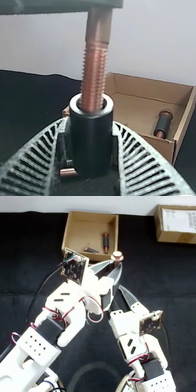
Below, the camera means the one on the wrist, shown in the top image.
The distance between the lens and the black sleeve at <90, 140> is 4.6 inches.
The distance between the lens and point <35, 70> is 22.9 inches.
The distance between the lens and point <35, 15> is 20.5 inches.
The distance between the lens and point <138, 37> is 18.2 inches.
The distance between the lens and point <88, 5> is 3.2 inches.
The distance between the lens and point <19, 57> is 23.0 inches.
